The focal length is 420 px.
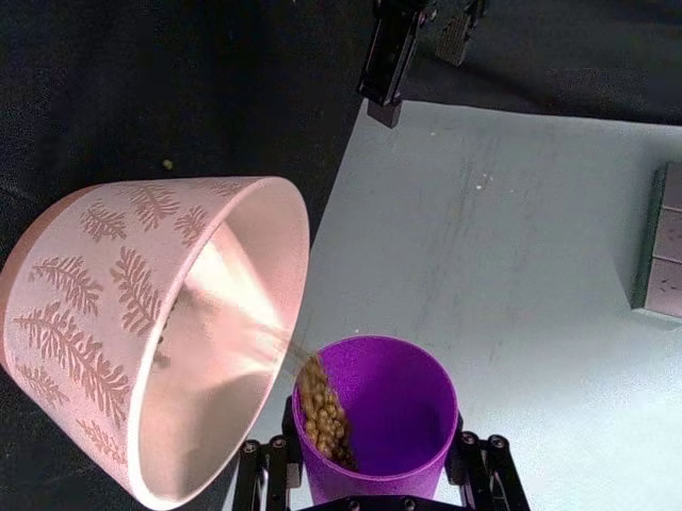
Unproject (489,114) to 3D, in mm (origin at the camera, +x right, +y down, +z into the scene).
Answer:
(292, -277, 816)

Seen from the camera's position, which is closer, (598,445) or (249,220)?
(249,220)

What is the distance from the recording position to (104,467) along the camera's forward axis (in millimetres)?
134

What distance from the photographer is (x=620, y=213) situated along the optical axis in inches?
29.08

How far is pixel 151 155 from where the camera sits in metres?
0.205

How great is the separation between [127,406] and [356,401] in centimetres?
8.6

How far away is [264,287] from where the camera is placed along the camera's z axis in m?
0.231

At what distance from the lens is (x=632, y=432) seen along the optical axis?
66.0 cm

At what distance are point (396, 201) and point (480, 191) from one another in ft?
0.510

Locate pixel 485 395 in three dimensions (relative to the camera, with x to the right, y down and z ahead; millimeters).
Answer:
(245, 235, 703)

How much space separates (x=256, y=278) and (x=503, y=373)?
1.984 ft

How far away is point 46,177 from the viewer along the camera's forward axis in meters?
0.156

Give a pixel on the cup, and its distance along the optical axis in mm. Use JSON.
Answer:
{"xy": [400, 416], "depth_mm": 165}

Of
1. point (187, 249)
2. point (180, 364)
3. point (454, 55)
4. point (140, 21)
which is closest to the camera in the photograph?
point (187, 249)

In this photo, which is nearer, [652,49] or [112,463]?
[112,463]

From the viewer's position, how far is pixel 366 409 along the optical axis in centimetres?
16.8

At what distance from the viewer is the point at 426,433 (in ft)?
0.520

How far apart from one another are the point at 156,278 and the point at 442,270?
26.97 inches
